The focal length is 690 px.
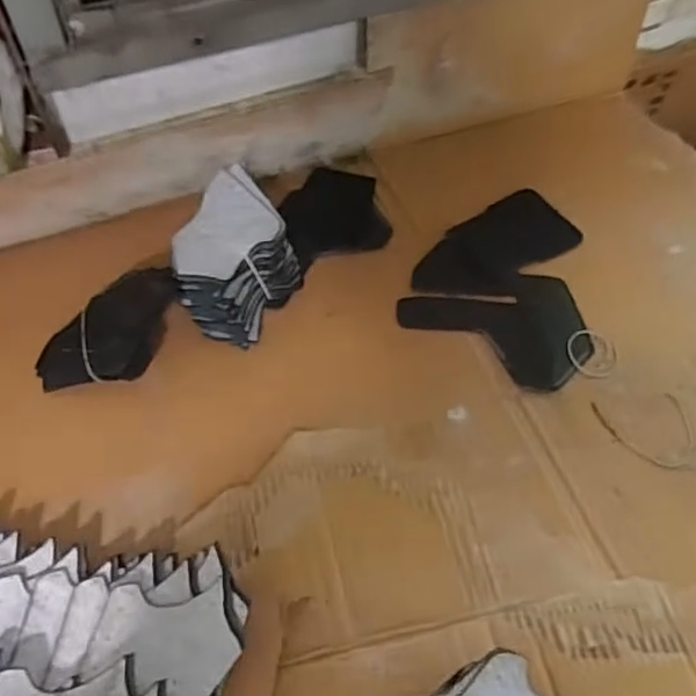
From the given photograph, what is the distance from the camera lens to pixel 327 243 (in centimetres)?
73.8

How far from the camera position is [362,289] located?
708 millimetres

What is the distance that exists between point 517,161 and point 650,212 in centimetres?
16.0

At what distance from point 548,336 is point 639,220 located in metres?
0.184

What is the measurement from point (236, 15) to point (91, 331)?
32.3 cm

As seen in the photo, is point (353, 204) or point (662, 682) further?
point (353, 204)

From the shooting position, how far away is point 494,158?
817 mm

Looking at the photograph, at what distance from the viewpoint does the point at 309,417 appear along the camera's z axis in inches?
24.76

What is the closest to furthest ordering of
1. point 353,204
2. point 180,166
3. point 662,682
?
1. point 662,682
2. point 180,166
3. point 353,204

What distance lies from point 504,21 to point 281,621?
65.4 centimetres

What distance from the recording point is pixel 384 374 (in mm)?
647

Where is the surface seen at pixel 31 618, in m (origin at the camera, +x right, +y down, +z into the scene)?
(-0.236, 0.203, 0.514)

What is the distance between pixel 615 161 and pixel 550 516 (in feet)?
1.390

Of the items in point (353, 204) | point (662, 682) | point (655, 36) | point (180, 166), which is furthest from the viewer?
point (655, 36)

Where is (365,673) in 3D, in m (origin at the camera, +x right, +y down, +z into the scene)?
(0.014, 0.245, 0.518)

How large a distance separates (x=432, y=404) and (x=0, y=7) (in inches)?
19.13

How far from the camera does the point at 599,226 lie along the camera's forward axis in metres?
0.743

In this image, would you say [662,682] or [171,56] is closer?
[662,682]

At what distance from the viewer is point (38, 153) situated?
2.341 feet

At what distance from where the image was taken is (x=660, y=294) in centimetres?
69.2

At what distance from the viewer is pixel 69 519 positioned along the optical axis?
0.586 m

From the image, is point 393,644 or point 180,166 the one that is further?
point 180,166

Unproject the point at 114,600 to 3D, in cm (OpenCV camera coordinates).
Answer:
(-17.6, 19.0, 51.7)
